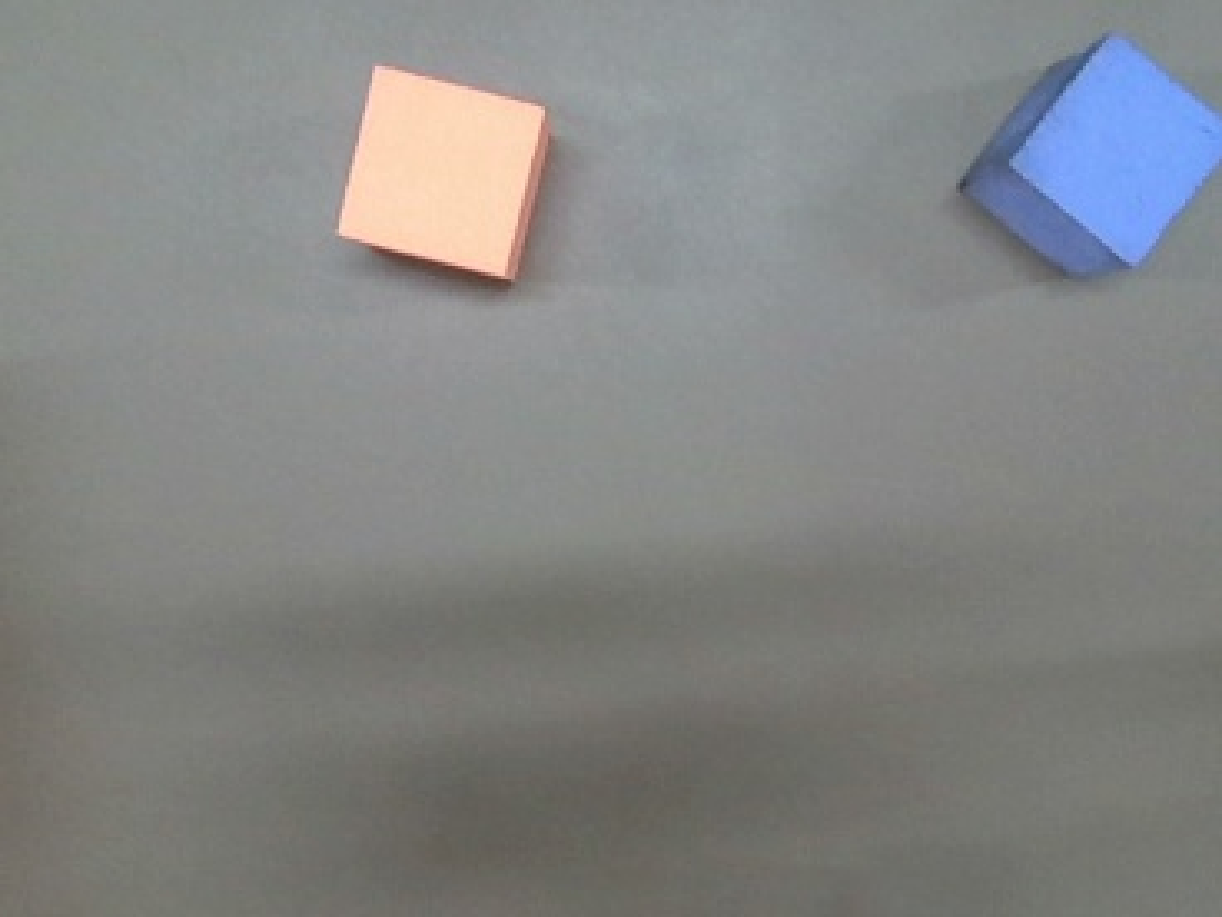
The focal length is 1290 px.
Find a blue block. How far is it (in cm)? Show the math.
Location: (1110, 147)
Endpoints: (1032, 243), (1167, 74)
Apparent span = sqrt((1167 - 1032)^2 + (243 - 74)^2) = 216 px
Real span: about 7.3 cm
Distance from the camera = focal length * real span / apparent span = 1290 * 7.3 / 216 = 43.6 cm
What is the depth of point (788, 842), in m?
0.53
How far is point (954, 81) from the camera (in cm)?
49.6
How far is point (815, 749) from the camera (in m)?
0.53
